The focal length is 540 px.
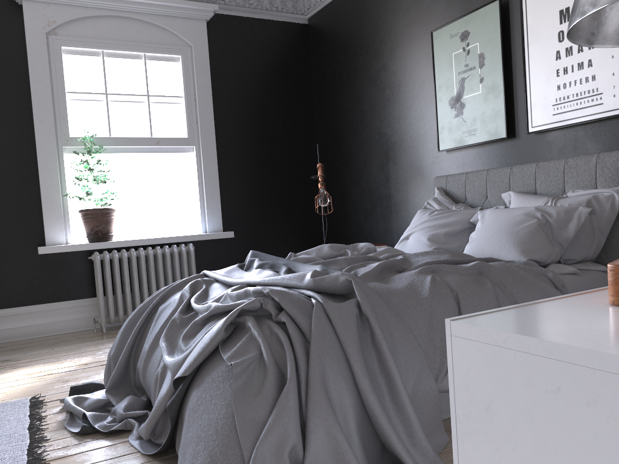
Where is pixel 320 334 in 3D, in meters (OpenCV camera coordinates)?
(0.04, 0.36, 2.11)

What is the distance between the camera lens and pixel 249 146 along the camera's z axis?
6.47m

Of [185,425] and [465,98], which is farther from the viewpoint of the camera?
[465,98]

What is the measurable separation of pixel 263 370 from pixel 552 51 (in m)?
3.13

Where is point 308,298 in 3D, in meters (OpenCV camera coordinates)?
(0.00, 0.24, 2.34)

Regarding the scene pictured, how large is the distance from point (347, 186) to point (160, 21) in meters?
2.75

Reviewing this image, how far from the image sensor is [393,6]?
5304 millimetres

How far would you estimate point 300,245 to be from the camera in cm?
681

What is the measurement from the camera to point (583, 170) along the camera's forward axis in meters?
3.50

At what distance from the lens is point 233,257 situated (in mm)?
6395

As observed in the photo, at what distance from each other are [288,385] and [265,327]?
338 mm

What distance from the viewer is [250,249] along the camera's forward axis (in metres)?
6.50

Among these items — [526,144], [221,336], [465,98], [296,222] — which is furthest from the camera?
[296,222]

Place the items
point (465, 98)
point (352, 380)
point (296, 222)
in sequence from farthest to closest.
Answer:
1. point (296, 222)
2. point (465, 98)
3. point (352, 380)

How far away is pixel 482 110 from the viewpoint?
14.3 ft

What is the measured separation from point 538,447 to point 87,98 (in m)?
5.82

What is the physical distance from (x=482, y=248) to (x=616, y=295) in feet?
9.30

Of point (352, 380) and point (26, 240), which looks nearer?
point (352, 380)

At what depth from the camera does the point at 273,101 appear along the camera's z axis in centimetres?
661

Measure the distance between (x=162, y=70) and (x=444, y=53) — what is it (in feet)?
10.0

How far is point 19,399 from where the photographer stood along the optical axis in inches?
134

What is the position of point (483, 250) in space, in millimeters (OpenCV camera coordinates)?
(1118, 50, 3448)
